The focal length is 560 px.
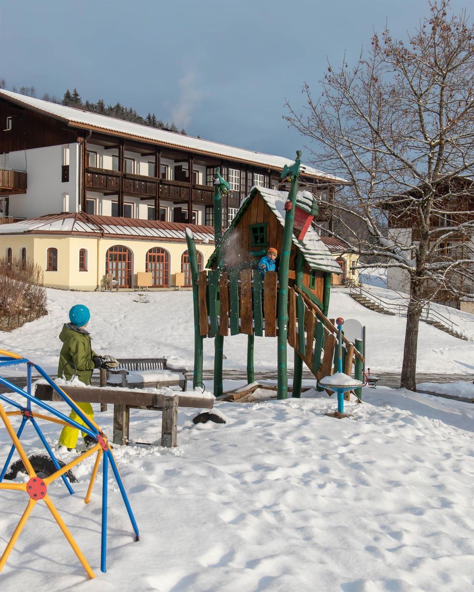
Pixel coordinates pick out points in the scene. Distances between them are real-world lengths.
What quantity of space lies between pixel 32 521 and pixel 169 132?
40.4 m

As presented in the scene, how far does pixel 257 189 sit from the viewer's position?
935cm

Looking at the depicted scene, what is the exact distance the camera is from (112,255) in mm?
29922

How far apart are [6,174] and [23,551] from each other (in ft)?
108

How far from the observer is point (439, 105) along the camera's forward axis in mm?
10766

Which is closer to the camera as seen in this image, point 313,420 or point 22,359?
point 22,359

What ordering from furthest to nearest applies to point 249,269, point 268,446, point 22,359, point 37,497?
1. point 249,269
2. point 268,446
3. point 22,359
4. point 37,497

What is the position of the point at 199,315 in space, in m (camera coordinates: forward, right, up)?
(9.34, -0.63, -0.33)

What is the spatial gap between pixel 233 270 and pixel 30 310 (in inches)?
535

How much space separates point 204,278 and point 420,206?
502 cm

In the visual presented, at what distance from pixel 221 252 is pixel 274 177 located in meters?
33.5

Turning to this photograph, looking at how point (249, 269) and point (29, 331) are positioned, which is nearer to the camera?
point (249, 269)

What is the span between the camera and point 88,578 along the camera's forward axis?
313 centimetres

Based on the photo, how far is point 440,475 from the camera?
568cm

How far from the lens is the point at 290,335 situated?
8.78 meters

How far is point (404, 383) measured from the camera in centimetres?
1188

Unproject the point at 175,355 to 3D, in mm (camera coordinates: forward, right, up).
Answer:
(17844, -1968, -1893)

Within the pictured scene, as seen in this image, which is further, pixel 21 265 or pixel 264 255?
pixel 21 265

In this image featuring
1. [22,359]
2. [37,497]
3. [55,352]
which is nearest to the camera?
[37,497]

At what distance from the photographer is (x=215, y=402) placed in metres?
8.90

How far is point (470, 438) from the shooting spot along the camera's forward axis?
758cm

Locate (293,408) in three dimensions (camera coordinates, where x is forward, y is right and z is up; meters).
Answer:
(7.96, 0.81, -1.60)

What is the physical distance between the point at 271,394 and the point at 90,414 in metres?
4.47
